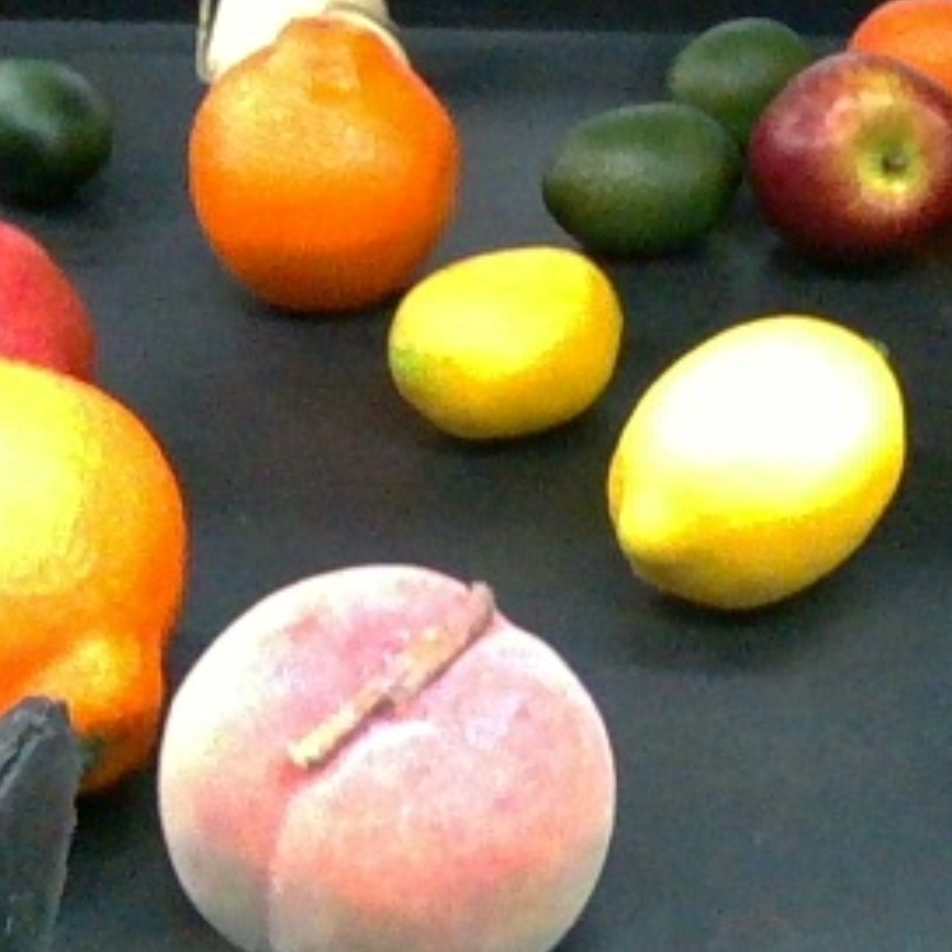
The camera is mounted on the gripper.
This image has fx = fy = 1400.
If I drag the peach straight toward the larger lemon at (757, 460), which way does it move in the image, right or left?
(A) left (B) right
B
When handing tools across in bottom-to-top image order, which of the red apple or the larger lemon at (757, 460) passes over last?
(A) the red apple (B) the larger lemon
A
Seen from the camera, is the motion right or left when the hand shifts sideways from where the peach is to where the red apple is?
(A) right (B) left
A
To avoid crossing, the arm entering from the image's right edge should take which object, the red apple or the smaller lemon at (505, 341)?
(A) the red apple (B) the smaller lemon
A
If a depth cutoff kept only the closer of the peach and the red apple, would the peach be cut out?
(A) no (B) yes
A
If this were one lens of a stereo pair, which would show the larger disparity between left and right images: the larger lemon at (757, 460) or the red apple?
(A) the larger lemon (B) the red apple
A
